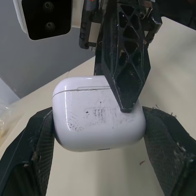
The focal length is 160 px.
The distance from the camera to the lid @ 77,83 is 9 cm.
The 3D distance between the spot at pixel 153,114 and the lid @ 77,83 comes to 4 cm.
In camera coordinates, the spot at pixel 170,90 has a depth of 25 cm.
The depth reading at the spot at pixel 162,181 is 7 cm.
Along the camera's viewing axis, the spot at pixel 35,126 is 7 cm out.
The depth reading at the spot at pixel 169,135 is 7 cm.
